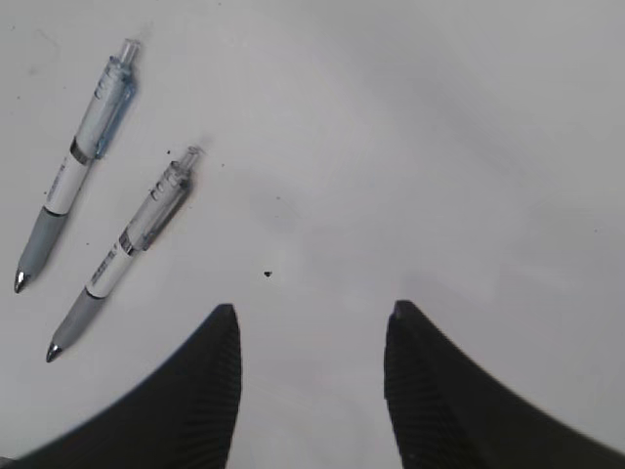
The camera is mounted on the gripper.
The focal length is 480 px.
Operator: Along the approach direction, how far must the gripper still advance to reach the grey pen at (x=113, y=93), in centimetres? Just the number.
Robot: 13.7
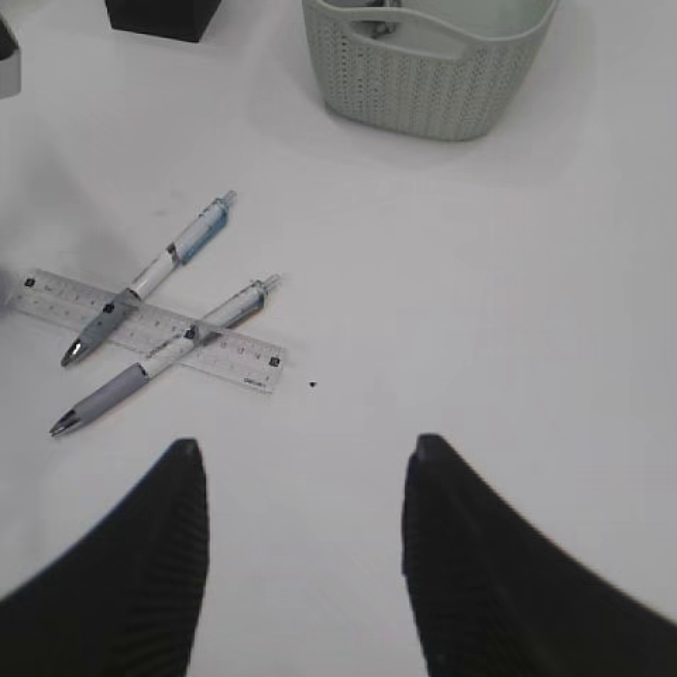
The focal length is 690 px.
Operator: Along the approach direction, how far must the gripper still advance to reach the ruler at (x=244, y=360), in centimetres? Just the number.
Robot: 23.1
